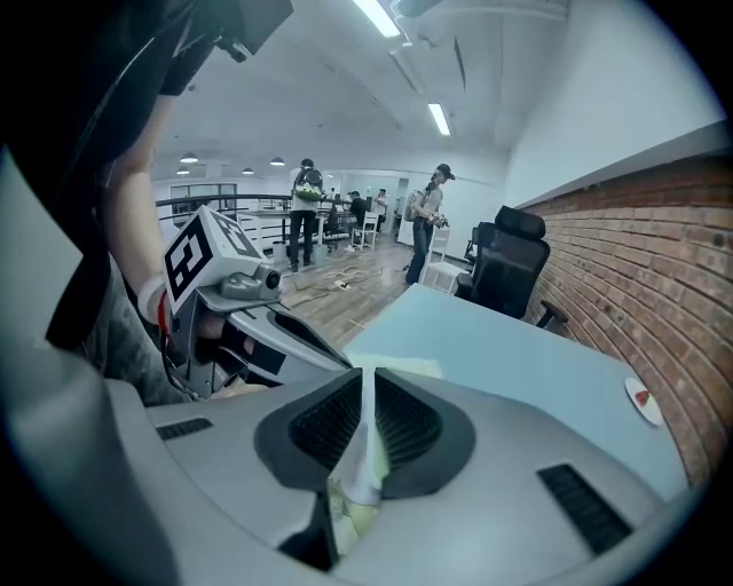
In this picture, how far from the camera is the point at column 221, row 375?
0.11 m.

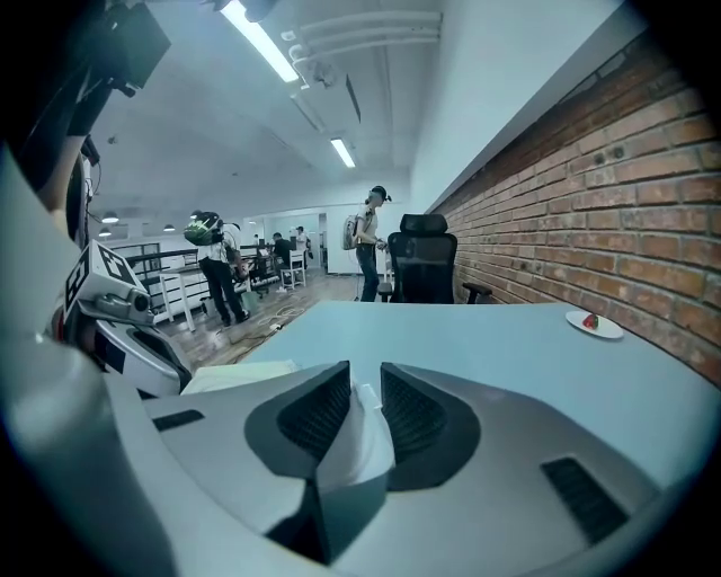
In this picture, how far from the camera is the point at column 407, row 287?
1.23 m.

